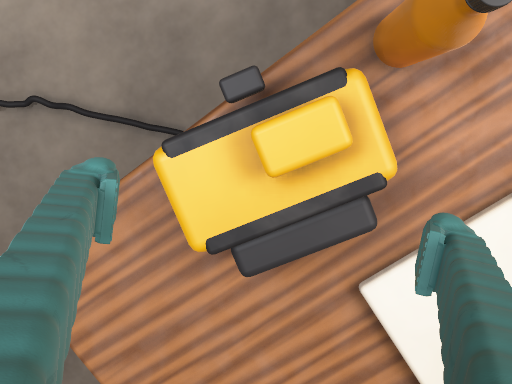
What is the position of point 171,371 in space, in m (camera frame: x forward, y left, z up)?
(0.710, 0.128, -0.272)

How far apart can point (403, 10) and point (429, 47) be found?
5.2 cm

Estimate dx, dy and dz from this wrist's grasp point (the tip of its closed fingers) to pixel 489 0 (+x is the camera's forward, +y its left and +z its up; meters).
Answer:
(0.042, -0.163, 0.159)

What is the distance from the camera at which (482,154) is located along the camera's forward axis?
2.092ft

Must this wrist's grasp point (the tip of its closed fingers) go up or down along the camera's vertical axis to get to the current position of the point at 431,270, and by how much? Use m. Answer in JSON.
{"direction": "down", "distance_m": 0.025}

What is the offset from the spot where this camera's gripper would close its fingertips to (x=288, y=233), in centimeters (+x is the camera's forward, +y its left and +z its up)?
(25.7, -3.1, -3.1)

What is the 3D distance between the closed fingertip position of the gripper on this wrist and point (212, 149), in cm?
25.5

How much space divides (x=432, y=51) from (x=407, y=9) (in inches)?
1.87

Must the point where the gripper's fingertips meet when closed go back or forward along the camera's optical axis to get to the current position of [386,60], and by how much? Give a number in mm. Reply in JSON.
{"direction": "forward", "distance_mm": 295}

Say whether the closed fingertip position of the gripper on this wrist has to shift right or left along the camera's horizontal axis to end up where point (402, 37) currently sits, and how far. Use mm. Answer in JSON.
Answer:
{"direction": "right", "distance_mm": 144}

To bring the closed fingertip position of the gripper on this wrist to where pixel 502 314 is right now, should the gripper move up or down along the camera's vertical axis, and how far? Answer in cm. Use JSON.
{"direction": "down", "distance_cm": 2.2}

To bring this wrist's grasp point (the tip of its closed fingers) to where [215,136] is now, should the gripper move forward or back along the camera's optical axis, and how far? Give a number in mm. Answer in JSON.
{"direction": "forward", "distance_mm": 237}

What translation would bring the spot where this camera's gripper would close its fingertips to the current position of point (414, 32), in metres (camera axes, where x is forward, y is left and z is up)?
(0.145, -0.143, 0.171)

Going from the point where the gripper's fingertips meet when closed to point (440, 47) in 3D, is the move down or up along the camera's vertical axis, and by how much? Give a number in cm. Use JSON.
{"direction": "up", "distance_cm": 15.4}

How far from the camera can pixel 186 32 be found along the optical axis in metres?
1.40

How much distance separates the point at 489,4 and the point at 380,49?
0.807ft

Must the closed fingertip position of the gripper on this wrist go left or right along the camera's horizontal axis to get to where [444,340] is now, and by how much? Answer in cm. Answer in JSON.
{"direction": "right", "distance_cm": 6.4}

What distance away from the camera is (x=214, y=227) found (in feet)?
1.83

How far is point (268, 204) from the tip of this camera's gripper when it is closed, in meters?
0.25

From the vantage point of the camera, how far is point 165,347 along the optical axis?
27.73 inches
